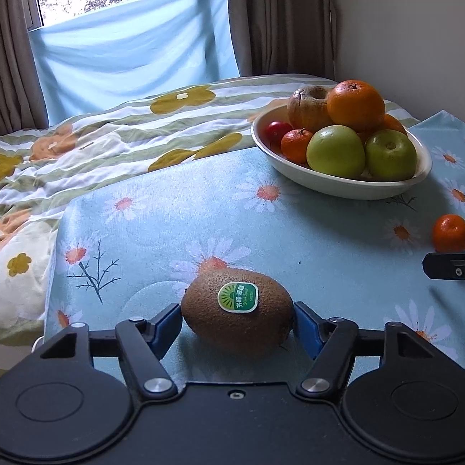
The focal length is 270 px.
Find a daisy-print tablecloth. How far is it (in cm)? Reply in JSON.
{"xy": [312, 250], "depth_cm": 19.4}
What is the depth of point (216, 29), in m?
1.10
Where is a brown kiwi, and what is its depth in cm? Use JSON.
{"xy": [237, 311], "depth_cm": 12.4}
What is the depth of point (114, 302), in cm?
17.8
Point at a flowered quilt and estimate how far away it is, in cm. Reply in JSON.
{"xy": [79, 143], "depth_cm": 81.5}
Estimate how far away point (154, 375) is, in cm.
6.5
